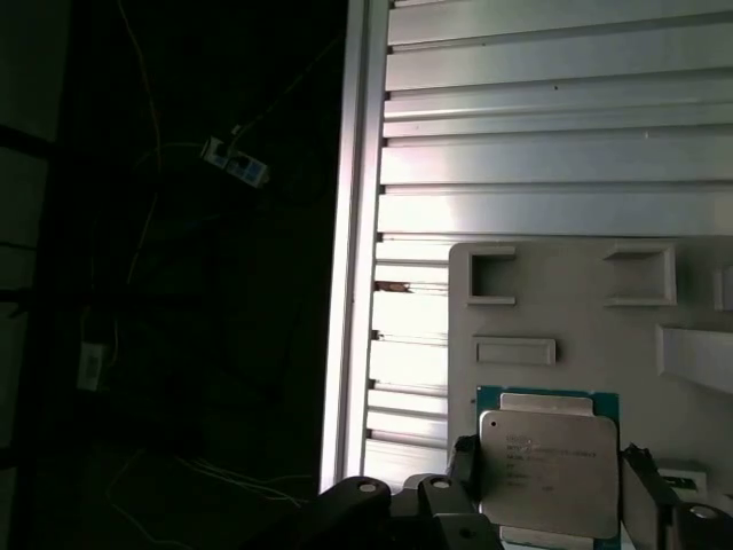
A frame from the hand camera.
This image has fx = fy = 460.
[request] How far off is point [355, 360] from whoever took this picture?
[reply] approximately 35.9 centimeters
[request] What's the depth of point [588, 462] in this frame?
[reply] approximately 15.2 centimeters
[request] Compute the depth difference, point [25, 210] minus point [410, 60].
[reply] approximately 98.1 centimeters
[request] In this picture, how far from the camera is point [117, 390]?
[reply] approximately 132.2 centimeters
